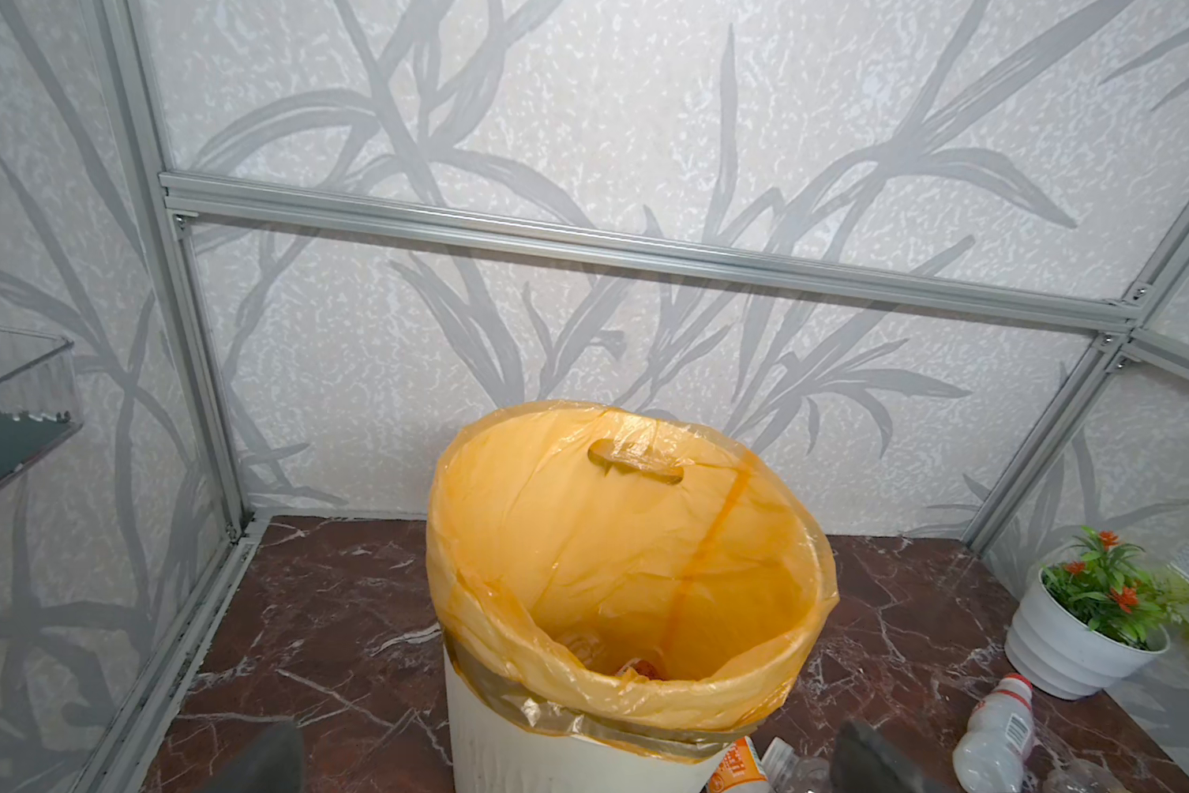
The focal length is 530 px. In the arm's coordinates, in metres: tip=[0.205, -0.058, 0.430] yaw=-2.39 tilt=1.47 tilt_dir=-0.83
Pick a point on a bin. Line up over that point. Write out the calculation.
Bin: at (619, 541)
Going straight down, the gripper lands: below the image
Offset right in the image ≈ 0.091 m
Offset up in the image ≈ 0.346 m
Image right, in the arm's axes = (cos(yaw), sin(yaw)) = (cos(-2.39), sin(-2.39)) = (-0.731, -0.683)
Image up, in the arm's axes = (-sin(yaw), cos(yaw)) = (0.683, -0.731)
Move = offset right · image right + offset up · image up = 0.091 · (-0.731, -0.683) + 0.346 · (0.683, -0.731) = (0.170, -0.315) m
New position = tip + move = (0.205, -0.058) + (0.170, -0.315) = (0.375, -0.373) m
Length of the move = √(0.170² + (-0.315)²) = 0.358 m
Lined up before the move (within 0.02 m)? 0.358 ≥ 0.02, so no
